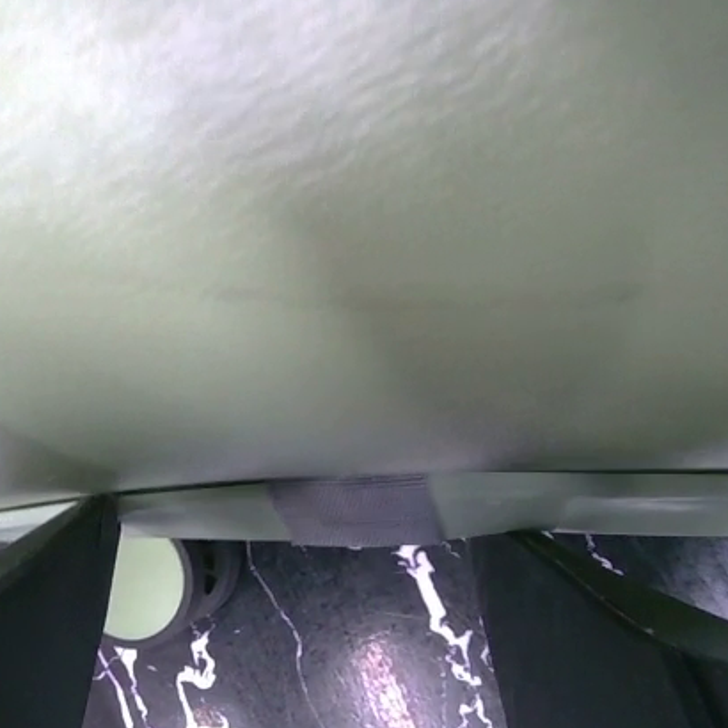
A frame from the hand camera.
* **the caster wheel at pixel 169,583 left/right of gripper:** Left.
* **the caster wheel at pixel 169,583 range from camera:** 249 millimeters.
